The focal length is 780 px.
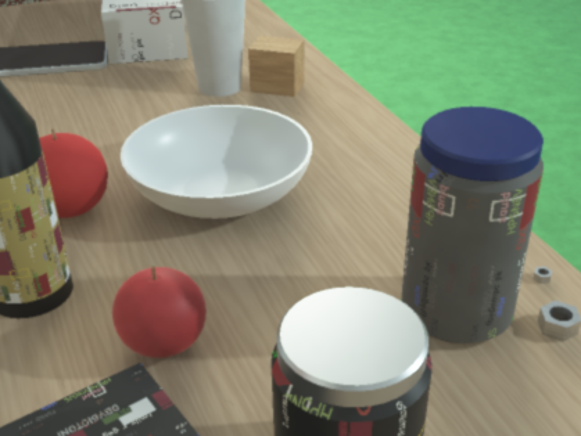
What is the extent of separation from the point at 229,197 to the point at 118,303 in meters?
0.147

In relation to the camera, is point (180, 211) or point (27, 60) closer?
point (180, 211)

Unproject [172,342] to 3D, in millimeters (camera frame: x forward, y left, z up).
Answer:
(514, 77, -82)

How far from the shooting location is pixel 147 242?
0.657 metres

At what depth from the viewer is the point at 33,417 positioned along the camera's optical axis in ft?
1.517

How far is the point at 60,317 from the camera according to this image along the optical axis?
58.0 cm

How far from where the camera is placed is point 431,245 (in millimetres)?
509

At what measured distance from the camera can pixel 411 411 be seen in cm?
38.6

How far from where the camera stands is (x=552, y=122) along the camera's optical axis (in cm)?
276.8

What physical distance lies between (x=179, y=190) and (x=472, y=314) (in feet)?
1.010

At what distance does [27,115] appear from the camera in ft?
1.731

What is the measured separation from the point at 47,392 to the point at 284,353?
0.210 m

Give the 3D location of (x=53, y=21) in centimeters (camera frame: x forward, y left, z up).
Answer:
(109.4, 32.4, 26.9)

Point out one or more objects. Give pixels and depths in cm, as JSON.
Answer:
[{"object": "bottle", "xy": [0, 186], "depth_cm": 51.8}, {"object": "block", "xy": [276, 65], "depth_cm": 87.2}, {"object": "cup", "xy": [215, 32], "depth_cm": 84.1}, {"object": "jar", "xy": [470, 220], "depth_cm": 48.4}]

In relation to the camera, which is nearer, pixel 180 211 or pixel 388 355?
pixel 388 355

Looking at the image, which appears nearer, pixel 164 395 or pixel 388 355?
pixel 388 355

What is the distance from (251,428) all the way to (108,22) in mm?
610

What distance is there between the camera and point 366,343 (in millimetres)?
392
